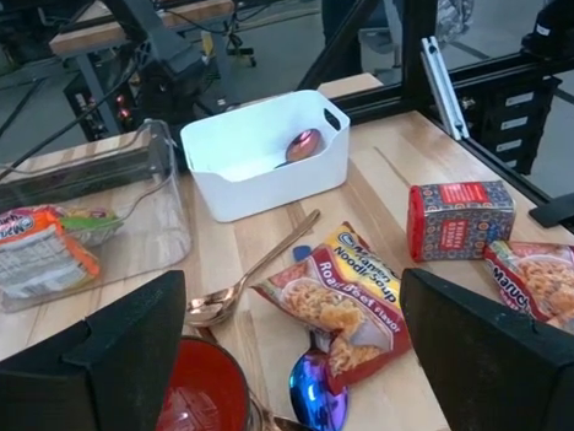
Give an estimate of the distance between the yellow noodle packet at x=339, y=298 and the spot at pixel x=194, y=122. Report lengths in centimetres. No need to be exact. Answer in a sentence. -> A string stretched from the yellow noodle packet at x=339, y=298 to the spot at pixel x=194, y=122 would measure 34cm.
Give the depth of the yellow noodle packet at x=339, y=298 relative to the camera. Report lengths in centimetres. No need to be exact. Answer in a sentence. -> The distance from the camera to the yellow noodle packet at x=339, y=298 is 31cm.
Could you estimate how far the spot at pixel x=252, y=198 is from the camera, in centimetres? No need to be exact. Answer in a sentence. -> From the lens, the spot at pixel x=252, y=198 is about 47cm away.
If I'm looking through this camera, how far away is the white bin at x=267, y=159, in centimetres? No need to be exact. Answer in a sentence. -> The photo places the white bin at x=267, y=159 at a depth of 58cm.
